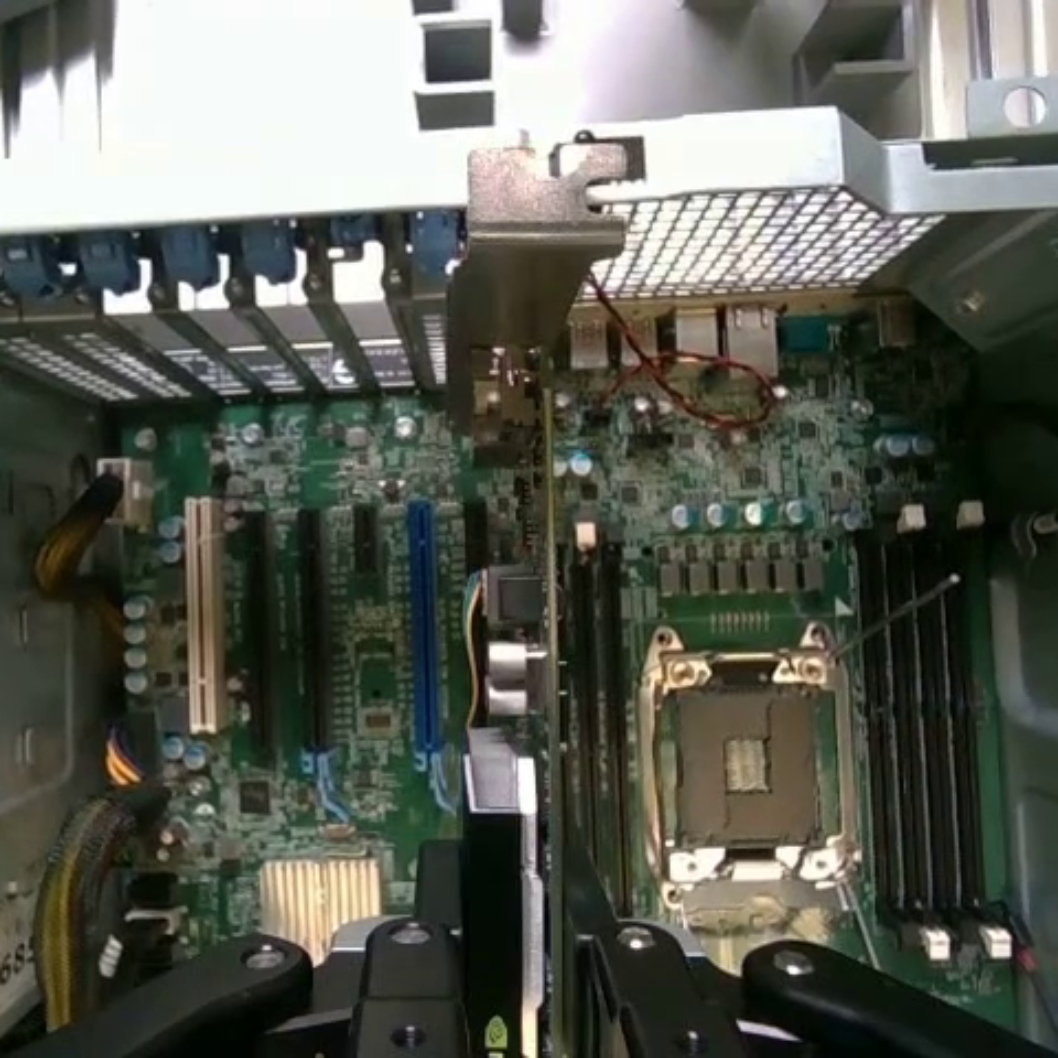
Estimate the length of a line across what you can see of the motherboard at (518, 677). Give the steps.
Actual span ≈ 31.8 cm
Edges: (125, 688), (989, 666)
Apparent span = √((989 - 125)² + (688 - 666)²) = 864 px
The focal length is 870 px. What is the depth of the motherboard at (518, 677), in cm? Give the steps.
Depth = focal length · actual span / apparent span = 870 · 31.8 / 864 = 32.0 cm
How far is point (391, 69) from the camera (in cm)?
35.7
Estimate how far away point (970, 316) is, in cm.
25.9
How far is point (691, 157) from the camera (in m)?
0.177
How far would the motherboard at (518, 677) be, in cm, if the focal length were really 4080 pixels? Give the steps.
Depth = focal length · actual span / apparent span = 4080 · 31.8 / 864 = 150.2 cm
